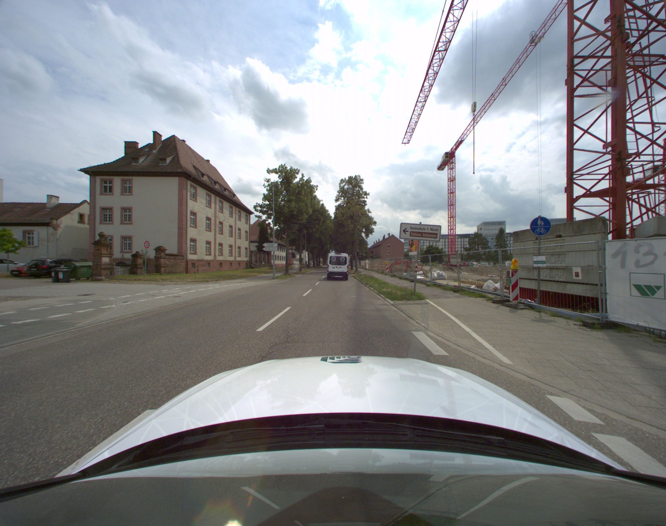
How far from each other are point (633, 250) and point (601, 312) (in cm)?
152

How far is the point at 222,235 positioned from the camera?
129ft

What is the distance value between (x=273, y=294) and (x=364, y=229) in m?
31.8

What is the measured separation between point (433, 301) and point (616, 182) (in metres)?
7.31

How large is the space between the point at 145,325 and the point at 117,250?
3053 centimetres

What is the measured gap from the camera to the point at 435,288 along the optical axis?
1518cm

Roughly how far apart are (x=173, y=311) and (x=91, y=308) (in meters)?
3.07

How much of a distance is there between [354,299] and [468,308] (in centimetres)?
442

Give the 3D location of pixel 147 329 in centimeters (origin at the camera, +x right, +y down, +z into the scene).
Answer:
(-451, 159, 589)

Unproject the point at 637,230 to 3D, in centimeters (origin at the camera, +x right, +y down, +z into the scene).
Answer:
(987, -102, 821)

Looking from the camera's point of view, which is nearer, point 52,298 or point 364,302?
point 364,302

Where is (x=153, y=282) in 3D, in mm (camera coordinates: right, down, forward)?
(-14211, 1577, 19261)

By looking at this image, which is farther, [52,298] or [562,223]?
[52,298]

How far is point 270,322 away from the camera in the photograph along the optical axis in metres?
6.32

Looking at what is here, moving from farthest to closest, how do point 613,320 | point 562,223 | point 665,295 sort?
point 562,223 → point 613,320 → point 665,295

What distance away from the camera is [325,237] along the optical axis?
63.7 m

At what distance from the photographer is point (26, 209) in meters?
31.1

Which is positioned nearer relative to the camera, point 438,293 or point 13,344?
point 13,344

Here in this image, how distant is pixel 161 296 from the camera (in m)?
11.2

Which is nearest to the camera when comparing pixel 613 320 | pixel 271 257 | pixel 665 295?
pixel 665 295

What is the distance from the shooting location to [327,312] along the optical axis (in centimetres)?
771

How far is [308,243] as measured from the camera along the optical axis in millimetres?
52772

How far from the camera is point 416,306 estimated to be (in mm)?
8943
